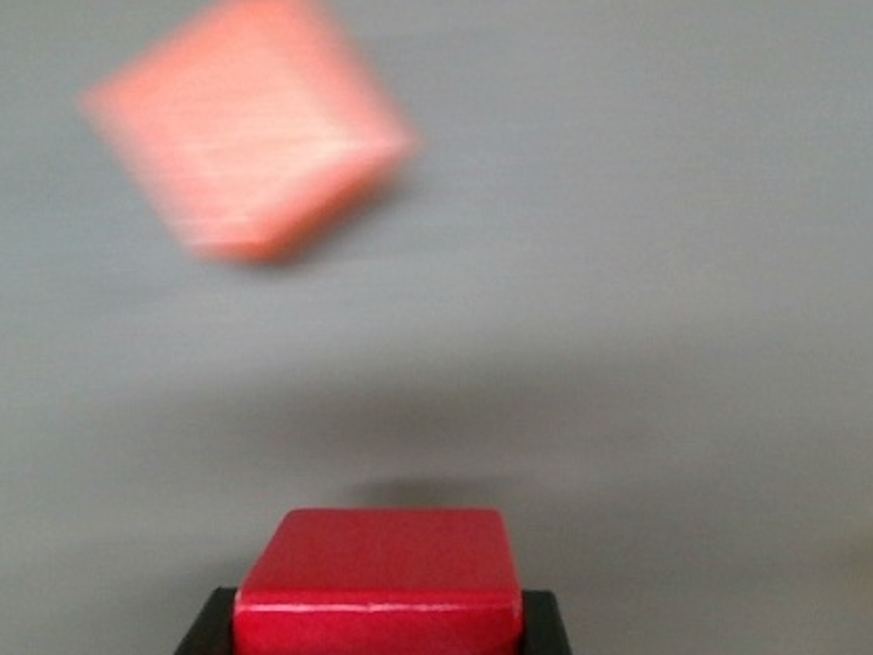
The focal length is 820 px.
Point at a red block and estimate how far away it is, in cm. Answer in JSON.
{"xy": [250, 122], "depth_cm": 19.5}
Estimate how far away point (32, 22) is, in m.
0.233
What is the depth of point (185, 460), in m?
0.244
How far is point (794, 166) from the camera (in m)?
0.252
